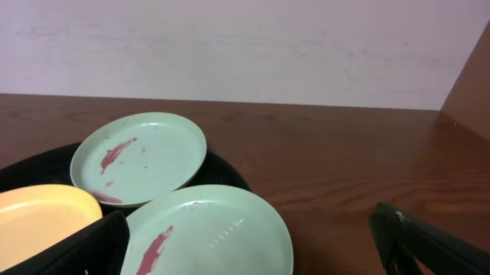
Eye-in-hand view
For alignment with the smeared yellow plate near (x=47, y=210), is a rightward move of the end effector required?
No.

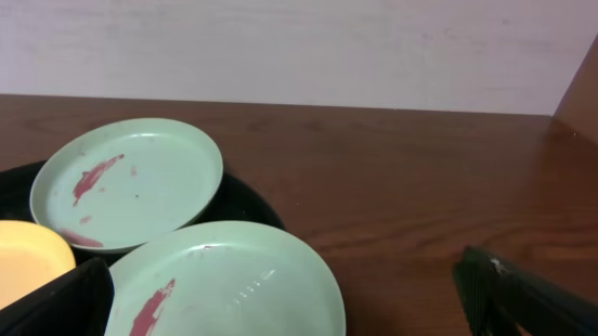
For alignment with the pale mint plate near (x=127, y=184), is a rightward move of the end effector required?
No.

